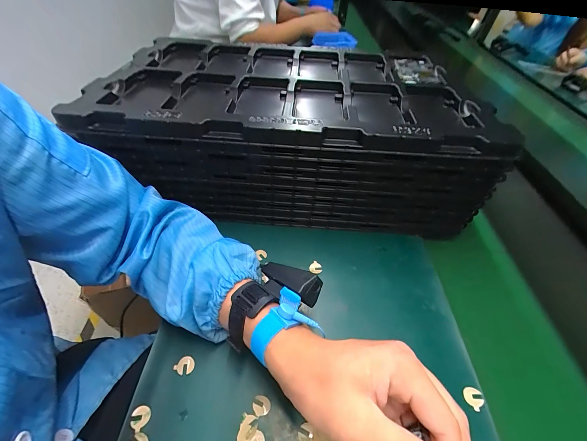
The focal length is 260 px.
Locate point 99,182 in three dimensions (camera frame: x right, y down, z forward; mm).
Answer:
(-199, -39, 270)

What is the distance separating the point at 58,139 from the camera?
244 millimetres

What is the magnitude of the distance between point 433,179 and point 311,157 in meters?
0.161

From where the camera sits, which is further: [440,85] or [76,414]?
[440,85]

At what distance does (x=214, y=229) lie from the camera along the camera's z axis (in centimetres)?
32.7

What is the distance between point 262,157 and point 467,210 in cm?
30.7

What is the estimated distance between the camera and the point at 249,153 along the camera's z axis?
0.330 meters

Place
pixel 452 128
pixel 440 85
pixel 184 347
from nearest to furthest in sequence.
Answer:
pixel 184 347
pixel 452 128
pixel 440 85

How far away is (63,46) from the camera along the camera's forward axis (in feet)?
2.233

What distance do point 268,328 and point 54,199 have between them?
0.734 feet

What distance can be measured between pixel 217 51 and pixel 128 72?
0.160 meters

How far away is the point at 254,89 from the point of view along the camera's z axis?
42.1cm

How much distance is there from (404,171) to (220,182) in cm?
24.6

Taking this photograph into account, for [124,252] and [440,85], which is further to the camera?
[440,85]

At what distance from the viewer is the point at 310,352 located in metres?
0.211

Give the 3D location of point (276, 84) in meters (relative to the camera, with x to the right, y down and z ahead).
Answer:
(-0.027, -0.212, 0.412)

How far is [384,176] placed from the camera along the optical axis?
343mm

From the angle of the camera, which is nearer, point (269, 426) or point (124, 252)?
point (269, 426)

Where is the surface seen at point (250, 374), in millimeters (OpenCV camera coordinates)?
(-46, 162, 279)

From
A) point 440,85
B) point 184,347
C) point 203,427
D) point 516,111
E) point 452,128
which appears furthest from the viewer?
point 516,111

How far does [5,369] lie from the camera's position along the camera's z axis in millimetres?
200

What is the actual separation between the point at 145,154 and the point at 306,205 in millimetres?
224

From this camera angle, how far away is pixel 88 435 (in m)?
0.334
